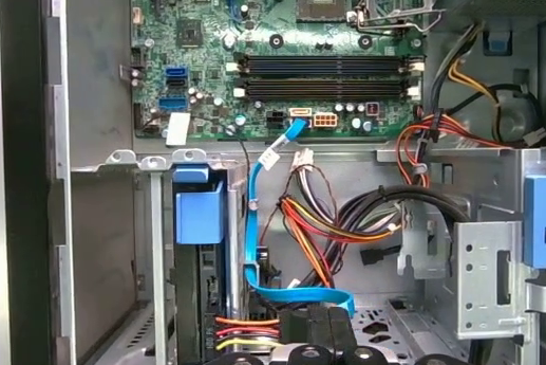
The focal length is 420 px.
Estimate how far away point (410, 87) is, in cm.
33.5
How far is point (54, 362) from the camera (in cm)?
19.7
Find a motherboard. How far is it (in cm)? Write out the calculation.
Pixel: (278, 13)
Endpoints: (132, 22), (430, 22)
Apparent size = 430 − 132 = 298 px
True size ≈ 24.3 cm
Distance = focal length × true size / apparent size = 420 × 24.3 / 298 = 34.2 cm
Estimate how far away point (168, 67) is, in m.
0.345
